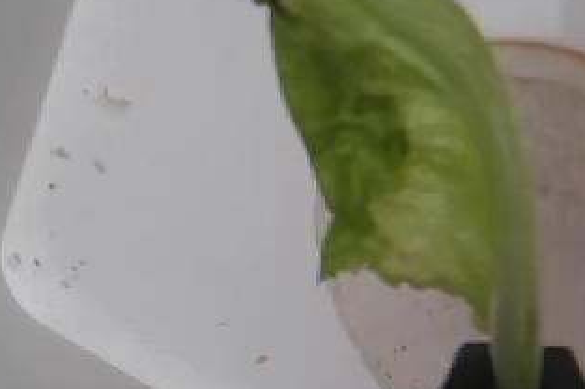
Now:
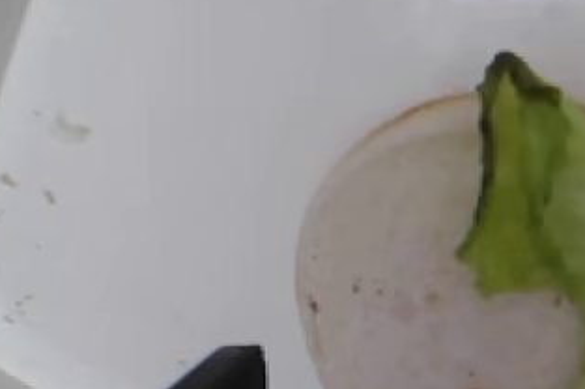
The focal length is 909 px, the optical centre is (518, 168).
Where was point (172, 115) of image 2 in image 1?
[202, 83]
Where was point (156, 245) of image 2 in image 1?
[193, 209]
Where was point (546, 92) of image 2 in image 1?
moved
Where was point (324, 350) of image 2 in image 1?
[343, 297]
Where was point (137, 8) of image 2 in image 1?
out of view
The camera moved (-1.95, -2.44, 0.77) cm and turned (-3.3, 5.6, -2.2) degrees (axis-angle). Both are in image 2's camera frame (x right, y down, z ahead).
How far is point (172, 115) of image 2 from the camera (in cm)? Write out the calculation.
Same point in image 1: (202, 83)
Lens distortion: small
Corrected for the turn = (202, 83) rotated by (3.3, -5.6, 2.2) degrees = (100, 11)
Disparity in y = 11 - 115 = -104 px
Pixels from centre = 11 - 168 = -157 px
Depth = (focal length * move down - pixels from centre * move ahead) / disparity = (909 * (-2.44) - (-157) * 0.77) / (-104) = (-2217.96 - (-120.89)) / (-104) = -2097.07 / (-104) = 20.2 cm
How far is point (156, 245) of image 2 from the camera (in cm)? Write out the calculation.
Same point in image 1: (193, 209)
Lens distortion: small
Corrected for the turn = (193, 209) rotated by (3.3, -5.6, 2.2) degrees = (89, 142)
Disparity in y = 142 - 245 = -103 px
Pixels from centre = 142 - 168 = -26 px
Depth = (focal length * move down - pixels from centre * move ahead) / disparity = (909 * (-2.44) - (-26) * 0.77) / (-103) = (-2217.96 - (-20.02)) / (-103) = -2197.94 / (-103) = 21.3 cm
